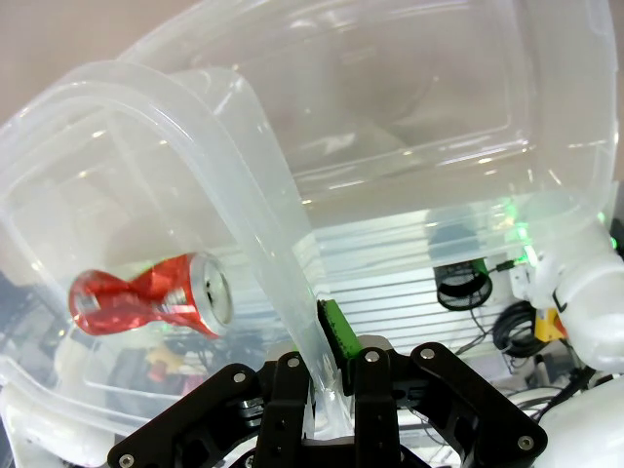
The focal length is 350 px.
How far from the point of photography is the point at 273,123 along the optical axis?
29.4 centimetres

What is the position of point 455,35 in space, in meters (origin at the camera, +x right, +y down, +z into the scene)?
(0.111, -0.160, 0.226)

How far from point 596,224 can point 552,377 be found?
0.423 metres

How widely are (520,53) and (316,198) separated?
0.229 metres

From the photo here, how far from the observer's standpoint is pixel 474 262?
0.450 meters

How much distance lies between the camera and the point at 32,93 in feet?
0.928

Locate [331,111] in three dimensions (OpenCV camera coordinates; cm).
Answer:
(1.6, -10.9, 28.2)

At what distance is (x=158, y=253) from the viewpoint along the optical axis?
1.327 feet

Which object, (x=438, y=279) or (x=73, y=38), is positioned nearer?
(x=73, y=38)

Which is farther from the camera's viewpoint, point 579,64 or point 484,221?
point 484,221

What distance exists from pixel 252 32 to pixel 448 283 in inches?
15.67

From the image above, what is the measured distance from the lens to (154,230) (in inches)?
14.89

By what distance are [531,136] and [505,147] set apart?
0.028 m

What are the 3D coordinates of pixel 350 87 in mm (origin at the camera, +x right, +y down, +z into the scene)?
(31, -125, 266)

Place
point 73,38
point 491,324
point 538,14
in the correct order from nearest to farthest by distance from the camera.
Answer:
point 538,14 < point 73,38 < point 491,324

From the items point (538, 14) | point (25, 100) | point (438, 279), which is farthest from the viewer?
point (438, 279)

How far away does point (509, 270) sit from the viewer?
51.4cm

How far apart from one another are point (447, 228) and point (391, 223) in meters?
0.059

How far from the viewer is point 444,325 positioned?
64.2 cm

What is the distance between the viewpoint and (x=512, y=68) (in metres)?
0.232

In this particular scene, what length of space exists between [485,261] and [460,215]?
199mm

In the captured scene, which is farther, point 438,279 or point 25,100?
point 438,279

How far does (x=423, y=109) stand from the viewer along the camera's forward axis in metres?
0.269
